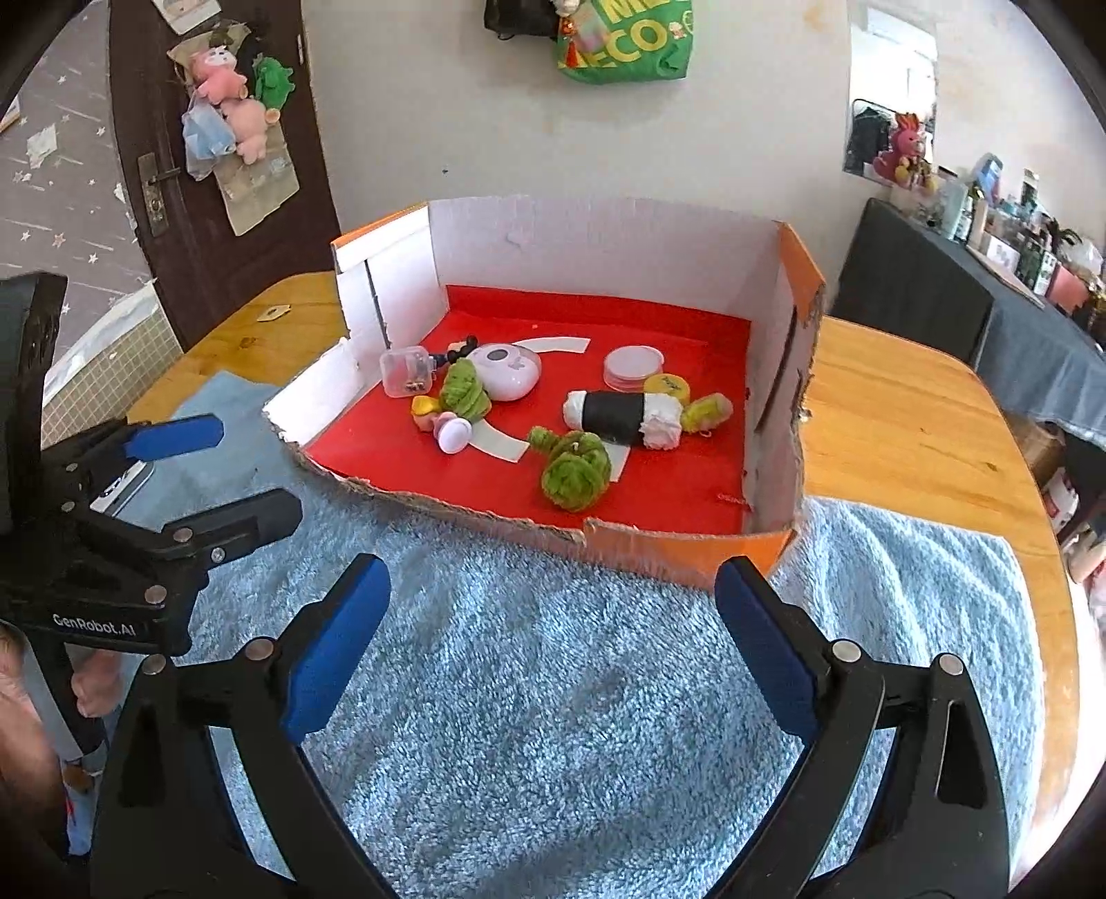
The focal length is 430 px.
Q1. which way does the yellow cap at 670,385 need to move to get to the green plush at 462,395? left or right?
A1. Left

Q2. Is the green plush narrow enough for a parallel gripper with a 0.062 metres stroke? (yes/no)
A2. Yes

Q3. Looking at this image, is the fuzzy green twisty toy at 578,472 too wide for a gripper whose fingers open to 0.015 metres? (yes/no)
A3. Yes

